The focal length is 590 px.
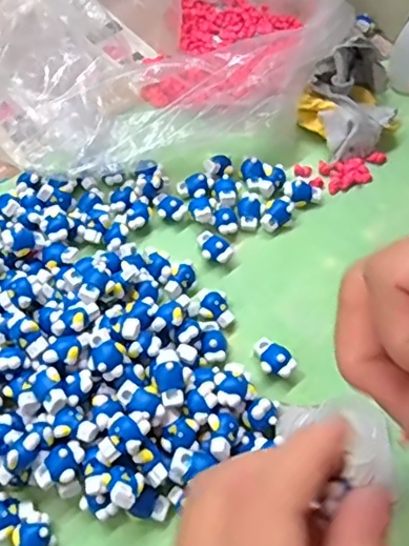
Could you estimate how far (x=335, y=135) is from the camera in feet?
1.165

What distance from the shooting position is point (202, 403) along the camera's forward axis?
0.264 metres

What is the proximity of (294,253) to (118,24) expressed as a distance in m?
0.230

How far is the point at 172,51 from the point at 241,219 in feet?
0.502

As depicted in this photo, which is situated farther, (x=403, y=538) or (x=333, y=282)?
(x=333, y=282)

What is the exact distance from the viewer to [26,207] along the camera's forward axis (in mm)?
319

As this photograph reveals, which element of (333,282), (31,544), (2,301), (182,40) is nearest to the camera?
(31,544)

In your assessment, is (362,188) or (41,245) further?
(362,188)

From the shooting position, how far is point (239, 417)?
272mm

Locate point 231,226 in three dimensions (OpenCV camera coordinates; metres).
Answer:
(0.015, -0.026, 0.327)

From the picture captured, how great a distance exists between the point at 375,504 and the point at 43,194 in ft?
0.755

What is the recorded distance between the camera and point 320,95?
1.187ft

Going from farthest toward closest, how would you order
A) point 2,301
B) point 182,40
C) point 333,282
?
point 182,40 → point 333,282 → point 2,301

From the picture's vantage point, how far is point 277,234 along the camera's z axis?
1.101ft

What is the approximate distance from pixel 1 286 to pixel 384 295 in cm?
19.6

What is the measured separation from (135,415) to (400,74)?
282 mm

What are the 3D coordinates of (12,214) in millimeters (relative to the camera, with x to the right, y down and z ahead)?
(-107, -33, 317)

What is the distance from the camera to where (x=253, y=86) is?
0.333 metres

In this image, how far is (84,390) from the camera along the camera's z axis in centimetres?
26.2

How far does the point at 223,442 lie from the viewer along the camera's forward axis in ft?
0.846

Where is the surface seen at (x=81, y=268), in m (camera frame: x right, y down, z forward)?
(-0.063, -0.003, 0.297)

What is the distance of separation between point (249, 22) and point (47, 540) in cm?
35.4

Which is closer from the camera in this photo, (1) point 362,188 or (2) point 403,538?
(2) point 403,538
